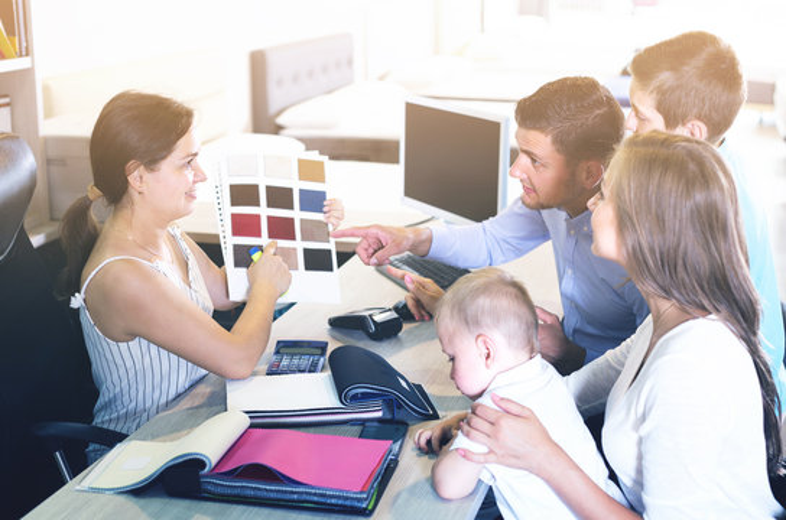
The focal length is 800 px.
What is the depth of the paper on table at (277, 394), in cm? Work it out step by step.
Edge pixels: (225, 396), (336, 390)
Real span ≈ 20.2 cm
Span in pixels = √((336 - 225)² + (396 - 390)²) = 111 px
Distance from the camera = focal length · real span / span in pixels = 800 · 20.2 / 111 = 145.6 cm
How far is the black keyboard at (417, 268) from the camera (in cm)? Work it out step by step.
Edge pixels: (375, 269), (469, 271)
Real span ≈ 26.5 cm
Span in pixels = √((469 - 375)² + (271 - 269)²) = 94 px
Distance from the camera = focal length · real span / span in pixels = 800 · 26.5 / 94 = 225.5 cm
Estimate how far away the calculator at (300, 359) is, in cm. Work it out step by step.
Edge pixels: (271, 357), (326, 357)
Real span ≈ 11.1 cm
Span in pixels = 326 - 271 = 55 px
Distance from the camera = focal length · real span / span in pixels = 800 · 11.1 / 55 = 161.5 cm
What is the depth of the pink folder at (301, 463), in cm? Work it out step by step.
Edge pixels: (227, 451), (377, 468)
Real span ≈ 23.6 cm
Span in pixels = √((377 - 227)² + (468 - 451)²) = 151 px
Distance from the camera = focal length · real span / span in pixels = 800 · 23.6 / 151 = 125.0 cm
